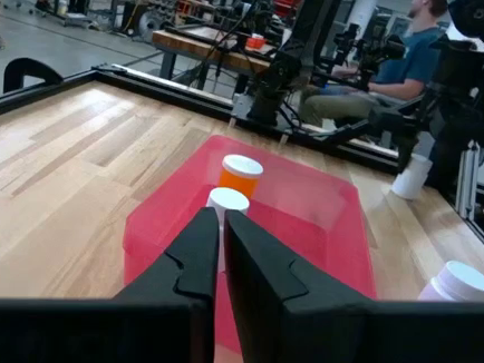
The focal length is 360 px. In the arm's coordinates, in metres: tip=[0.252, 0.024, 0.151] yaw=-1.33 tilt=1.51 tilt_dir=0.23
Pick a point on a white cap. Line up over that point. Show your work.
White cap: at (241, 166)
Spot straight below the gripper: below the image
Error right in the image ≈ 0.064 m
Error up in the image ≈ 0.265 m
Image right, in the arm's axes = (cos(yaw), sin(yaw)) = (cos(-1.33), sin(-1.33)) = (0.238, -0.971)
Image up, in the arm's axes = (-sin(yaw), cos(yaw)) = (0.971, 0.238)
Move = error right × image right + error up × image up = 0.064 × (0.238, -0.971) + 0.265 × (0.971, 0.238) = (0.273, 0.001) m
Target = tip + move = (0.252, 0.024) + (0.273, 0.001) = (0.525, 0.025) m
Distance to move = √(0.273² + 0.001²) = 0.273 m
Lined up to begin with (within 0.02 m)? 0.273 ≥ 0.02, so no
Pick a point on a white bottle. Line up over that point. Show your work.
White bottle: at (460, 284)
Spot straight below the gripper: below the image
Error right in the image ≈ 0.242 m
Error up in the image ≈ 0.141 m
Image right, in the arm's axes = (cos(yaw), sin(yaw)) = (cos(-1.33), sin(-1.33)) = (0.238, -0.971)
Image up, in the arm's axes = (-sin(yaw), cos(yaw)) = (0.971, 0.238)
Move = error right × image right + error up × image up = 0.242 × (0.238, -0.971) + 0.141 × (0.971, 0.238) = (0.195, -0.201) m
Target = tip + move = (0.252, 0.024) + (0.195, -0.201) = (0.447, -0.177) m
Distance to move = √(0.195² + (-0.201)²) = 0.280 m
Lined up to begin with (within 0.02 m)? 0.280 ≥ 0.02, so no
